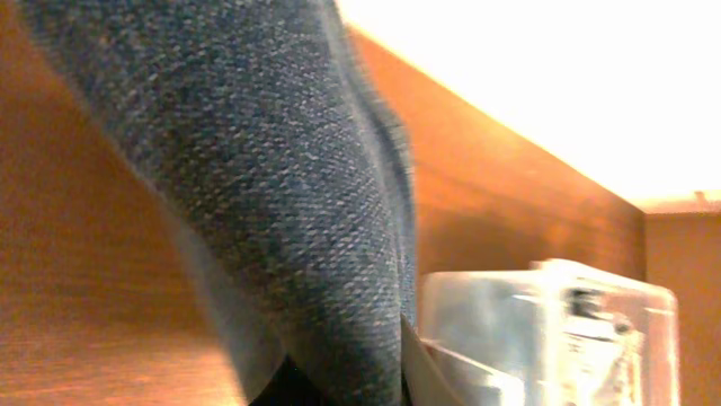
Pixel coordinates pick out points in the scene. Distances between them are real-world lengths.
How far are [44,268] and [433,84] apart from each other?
0.360 m

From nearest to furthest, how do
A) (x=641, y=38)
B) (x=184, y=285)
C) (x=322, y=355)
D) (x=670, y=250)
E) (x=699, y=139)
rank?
(x=322, y=355)
(x=184, y=285)
(x=641, y=38)
(x=699, y=139)
(x=670, y=250)

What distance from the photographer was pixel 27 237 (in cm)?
17.9

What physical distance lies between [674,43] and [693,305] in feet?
2.876

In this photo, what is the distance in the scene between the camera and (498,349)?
0.983ft

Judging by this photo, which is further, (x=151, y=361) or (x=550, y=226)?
(x=550, y=226)

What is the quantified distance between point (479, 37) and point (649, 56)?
163 millimetres

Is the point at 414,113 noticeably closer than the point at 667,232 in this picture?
Yes

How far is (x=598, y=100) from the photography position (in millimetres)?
429

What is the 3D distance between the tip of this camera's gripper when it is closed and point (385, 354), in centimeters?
2.1

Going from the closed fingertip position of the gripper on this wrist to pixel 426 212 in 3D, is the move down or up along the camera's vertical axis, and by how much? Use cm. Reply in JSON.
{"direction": "up", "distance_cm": 2.4}

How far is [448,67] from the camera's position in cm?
39.3

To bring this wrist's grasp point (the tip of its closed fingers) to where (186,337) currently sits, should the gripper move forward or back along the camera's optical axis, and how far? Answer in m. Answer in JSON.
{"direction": "forward", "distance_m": 0.128}

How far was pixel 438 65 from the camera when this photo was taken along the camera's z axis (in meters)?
0.391

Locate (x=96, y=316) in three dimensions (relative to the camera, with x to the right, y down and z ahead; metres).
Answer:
(-0.143, 0.061, 0.195)

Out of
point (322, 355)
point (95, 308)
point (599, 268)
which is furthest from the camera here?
point (599, 268)

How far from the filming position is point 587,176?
2.269 feet

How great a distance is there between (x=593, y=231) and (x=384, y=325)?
0.756 meters

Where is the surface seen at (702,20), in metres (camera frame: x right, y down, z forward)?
(0.275, -0.147, 0.293)

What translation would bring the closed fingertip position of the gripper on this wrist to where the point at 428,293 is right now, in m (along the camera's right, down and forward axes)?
(0.068, 0.056, 0.269)

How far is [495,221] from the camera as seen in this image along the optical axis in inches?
18.19

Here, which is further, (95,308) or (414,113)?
(414,113)

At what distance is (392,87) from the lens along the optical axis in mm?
354

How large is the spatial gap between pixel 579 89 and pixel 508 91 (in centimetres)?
7.6

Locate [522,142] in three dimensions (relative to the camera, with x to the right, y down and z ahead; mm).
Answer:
(230, -87, 522)

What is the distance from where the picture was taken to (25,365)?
0.578 ft

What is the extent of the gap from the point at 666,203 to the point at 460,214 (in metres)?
0.758
